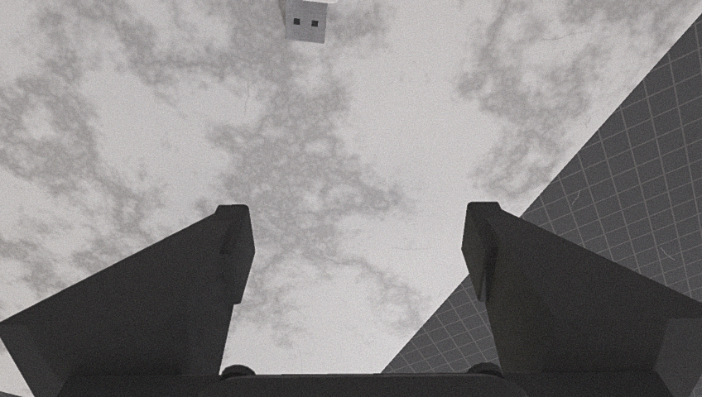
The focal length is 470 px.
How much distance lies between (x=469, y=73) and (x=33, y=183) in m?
0.162

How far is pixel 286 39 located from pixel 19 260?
14.9cm

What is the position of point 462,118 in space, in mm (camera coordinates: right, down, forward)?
(39, -28, 162)

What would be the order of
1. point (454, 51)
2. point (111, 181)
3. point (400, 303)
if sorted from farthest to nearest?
point (400, 303), point (111, 181), point (454, 51)

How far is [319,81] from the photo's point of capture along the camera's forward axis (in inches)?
6.07

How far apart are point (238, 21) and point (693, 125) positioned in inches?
6.31

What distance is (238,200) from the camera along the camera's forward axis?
179 mm

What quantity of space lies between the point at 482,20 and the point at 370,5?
35 mm

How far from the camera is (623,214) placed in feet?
0.613

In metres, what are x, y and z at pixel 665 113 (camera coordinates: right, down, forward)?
(0.110, -0.030, 0.163)

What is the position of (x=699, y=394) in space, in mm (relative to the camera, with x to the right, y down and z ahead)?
(189, 107, 255)

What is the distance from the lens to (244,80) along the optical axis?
0.154 meters

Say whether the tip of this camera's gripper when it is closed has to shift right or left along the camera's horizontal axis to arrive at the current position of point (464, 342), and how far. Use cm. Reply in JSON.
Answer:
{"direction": "right", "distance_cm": 5.4}

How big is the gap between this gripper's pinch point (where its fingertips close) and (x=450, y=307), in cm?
11.9

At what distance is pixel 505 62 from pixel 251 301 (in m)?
0.143

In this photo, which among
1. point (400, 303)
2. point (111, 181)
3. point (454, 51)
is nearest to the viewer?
point (454, 51)

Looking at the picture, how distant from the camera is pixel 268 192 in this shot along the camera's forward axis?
17.7cm

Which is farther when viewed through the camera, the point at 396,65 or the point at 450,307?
the point at 450,307

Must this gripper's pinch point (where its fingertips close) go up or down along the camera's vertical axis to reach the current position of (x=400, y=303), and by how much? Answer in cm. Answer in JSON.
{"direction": "down", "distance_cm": 4.1}

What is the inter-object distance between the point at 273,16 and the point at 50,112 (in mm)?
84

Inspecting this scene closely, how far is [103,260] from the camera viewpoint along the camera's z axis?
194 millimetres

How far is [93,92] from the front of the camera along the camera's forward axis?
0.508ft

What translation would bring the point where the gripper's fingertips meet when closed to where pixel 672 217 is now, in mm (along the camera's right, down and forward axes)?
(128, 1, 76)

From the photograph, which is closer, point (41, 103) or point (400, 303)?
point (41, 103)

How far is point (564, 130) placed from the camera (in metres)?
0.165

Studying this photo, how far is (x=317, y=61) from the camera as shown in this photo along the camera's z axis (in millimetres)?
150

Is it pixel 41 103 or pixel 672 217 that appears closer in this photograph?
pixel 41 103
